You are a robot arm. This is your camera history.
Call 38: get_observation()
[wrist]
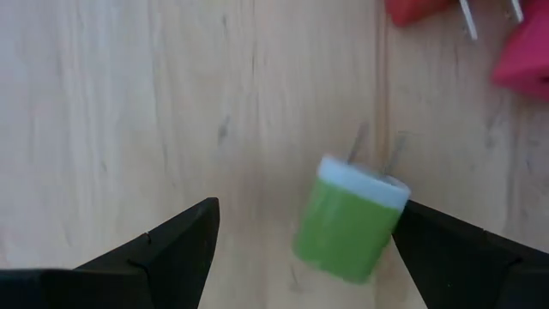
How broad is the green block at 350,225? 28 mm
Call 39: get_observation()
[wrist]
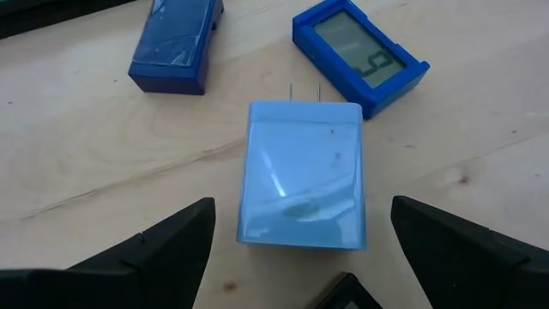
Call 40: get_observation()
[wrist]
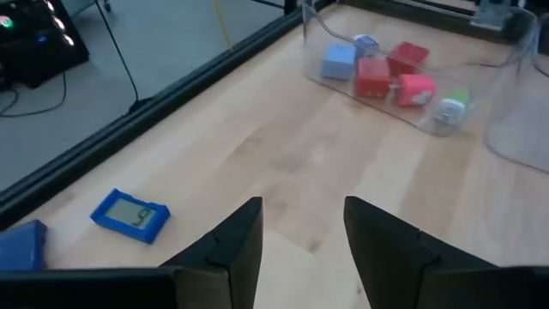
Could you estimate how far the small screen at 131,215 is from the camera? 265 mm
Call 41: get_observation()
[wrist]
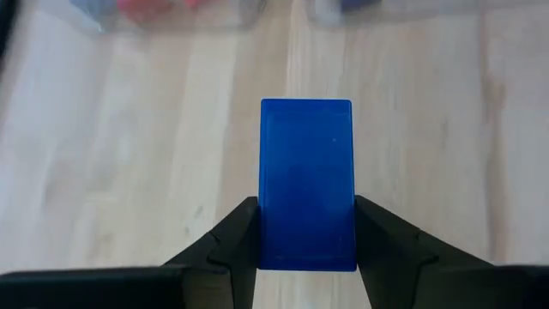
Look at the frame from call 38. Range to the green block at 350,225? 87 mm
